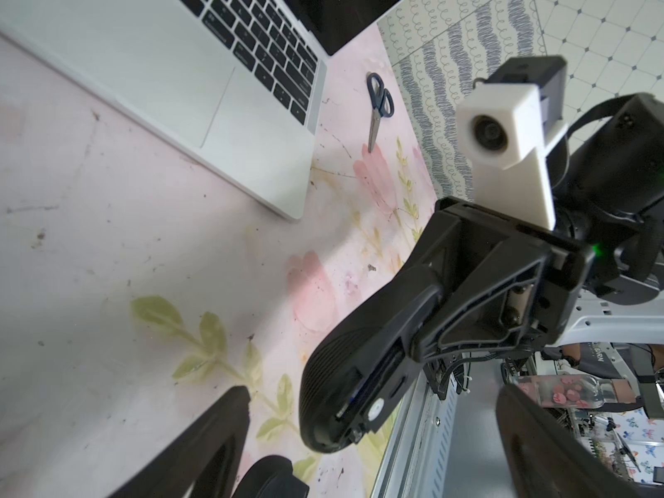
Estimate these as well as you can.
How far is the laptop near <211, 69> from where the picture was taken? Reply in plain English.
About 19.5 centimetres.
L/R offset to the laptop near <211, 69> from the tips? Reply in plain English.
Approximately 11.3 centimetres to the left.
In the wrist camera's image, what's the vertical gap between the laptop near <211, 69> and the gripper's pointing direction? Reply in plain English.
Approximately 10.1 centimetres up.
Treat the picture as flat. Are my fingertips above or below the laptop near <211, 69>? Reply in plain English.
The fingertips appear below the laptop near <211, 69> in the picture.
